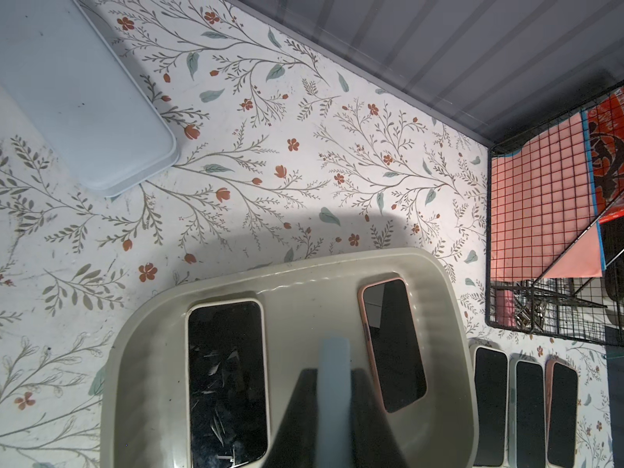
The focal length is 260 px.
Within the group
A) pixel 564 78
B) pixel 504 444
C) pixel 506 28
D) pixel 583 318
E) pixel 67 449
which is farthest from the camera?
pixel 583 318

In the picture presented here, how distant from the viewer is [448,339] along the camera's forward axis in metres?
0.324

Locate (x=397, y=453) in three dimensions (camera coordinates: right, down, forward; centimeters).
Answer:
(2.0, 4.7, 5.9)

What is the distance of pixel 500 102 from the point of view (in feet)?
1.311

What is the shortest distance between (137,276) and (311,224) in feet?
0.624

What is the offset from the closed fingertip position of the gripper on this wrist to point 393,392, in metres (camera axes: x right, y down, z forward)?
(0.096, 0.136, 0.228)

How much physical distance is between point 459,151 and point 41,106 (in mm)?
531

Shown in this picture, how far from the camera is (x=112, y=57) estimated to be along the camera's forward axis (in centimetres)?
26.8

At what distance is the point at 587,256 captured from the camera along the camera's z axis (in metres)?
0.297

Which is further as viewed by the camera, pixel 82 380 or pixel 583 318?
pixel 583 318

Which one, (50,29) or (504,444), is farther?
(504,444)

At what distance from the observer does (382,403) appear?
31.8cm

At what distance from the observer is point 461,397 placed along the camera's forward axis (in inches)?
12.16

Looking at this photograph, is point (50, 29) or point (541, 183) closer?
point (50, 29)

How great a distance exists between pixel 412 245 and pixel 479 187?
0.616ft

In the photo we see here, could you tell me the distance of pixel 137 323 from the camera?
0.212m

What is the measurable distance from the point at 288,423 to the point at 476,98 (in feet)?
1.639

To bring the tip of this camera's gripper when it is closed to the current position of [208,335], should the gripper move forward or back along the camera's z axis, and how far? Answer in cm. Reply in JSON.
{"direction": "forward", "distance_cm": 17.4}

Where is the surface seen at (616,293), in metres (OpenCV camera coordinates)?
(0.510, 0.093, 0.402)

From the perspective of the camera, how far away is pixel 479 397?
1.188ft

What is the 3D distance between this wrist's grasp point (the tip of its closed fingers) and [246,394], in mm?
216

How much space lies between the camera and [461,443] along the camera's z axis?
293mm

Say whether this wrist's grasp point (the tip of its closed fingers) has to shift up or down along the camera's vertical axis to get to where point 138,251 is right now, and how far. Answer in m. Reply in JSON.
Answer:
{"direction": "up", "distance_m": 0.034}

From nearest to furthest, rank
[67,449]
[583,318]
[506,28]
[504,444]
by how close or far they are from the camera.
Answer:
1. [67,449]
2. [506,28]
3. [504,444]
4. [583,318]

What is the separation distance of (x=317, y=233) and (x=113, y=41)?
11.62 inches

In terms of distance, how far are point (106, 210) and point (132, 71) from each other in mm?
145

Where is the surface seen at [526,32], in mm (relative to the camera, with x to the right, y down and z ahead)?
(268, -236, 308)
